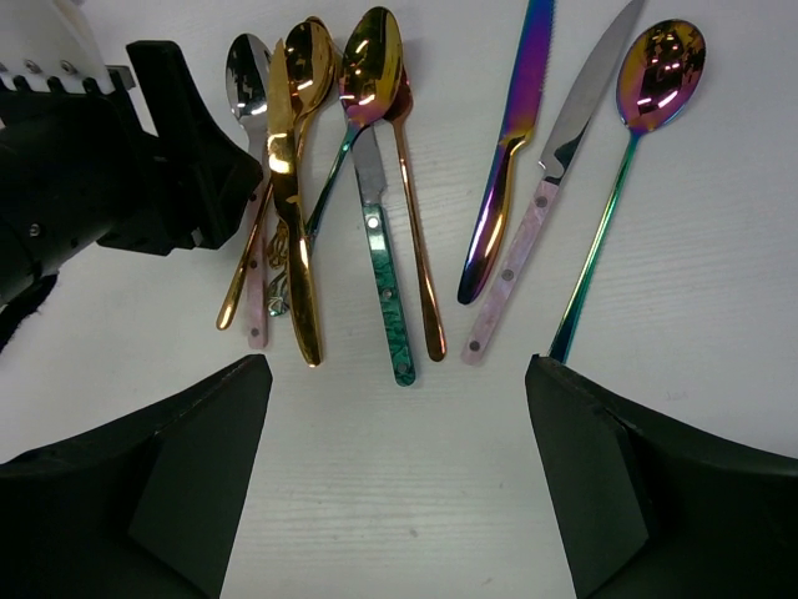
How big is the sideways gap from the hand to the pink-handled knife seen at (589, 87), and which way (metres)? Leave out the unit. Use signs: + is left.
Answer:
-0.110
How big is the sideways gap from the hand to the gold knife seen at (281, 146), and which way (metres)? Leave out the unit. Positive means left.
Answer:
+0.076
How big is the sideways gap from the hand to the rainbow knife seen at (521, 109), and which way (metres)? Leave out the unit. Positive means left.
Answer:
-0.073
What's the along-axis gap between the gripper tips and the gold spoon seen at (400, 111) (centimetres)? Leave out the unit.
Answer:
21.0
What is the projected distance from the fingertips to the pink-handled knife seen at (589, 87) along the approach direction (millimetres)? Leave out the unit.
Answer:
191
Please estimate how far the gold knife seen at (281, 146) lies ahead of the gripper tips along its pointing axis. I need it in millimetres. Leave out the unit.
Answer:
204
